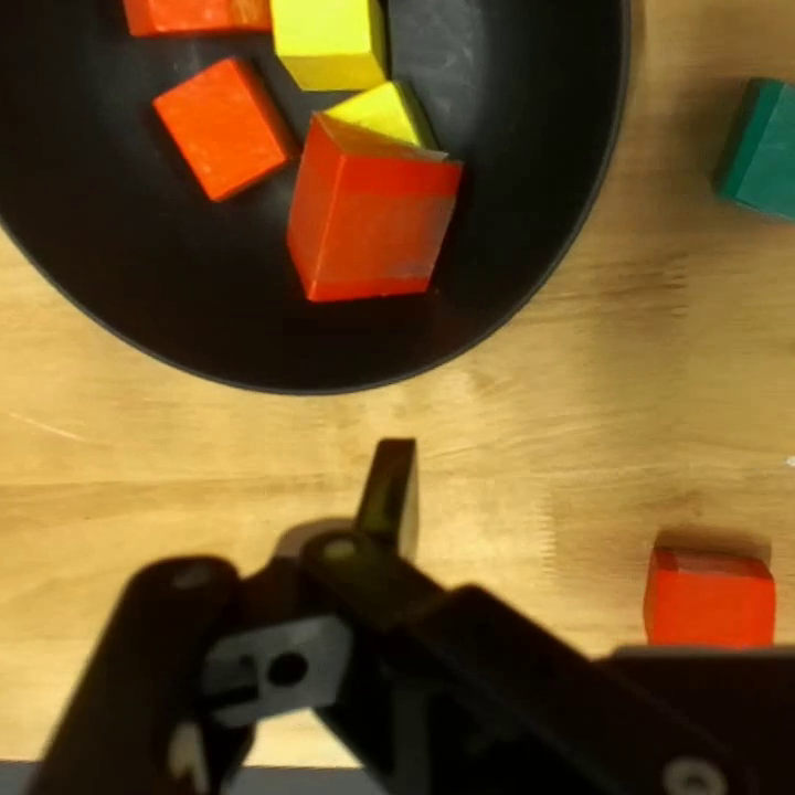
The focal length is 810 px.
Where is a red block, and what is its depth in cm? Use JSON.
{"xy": [374, 191], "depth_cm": 20.7}
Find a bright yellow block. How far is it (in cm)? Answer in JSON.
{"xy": [330, 31], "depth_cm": 22.2}
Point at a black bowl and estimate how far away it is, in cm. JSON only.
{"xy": [168, 263], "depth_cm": 24.5}
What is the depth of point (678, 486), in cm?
29.0
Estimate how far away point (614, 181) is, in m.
0.252
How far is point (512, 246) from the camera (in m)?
0.224
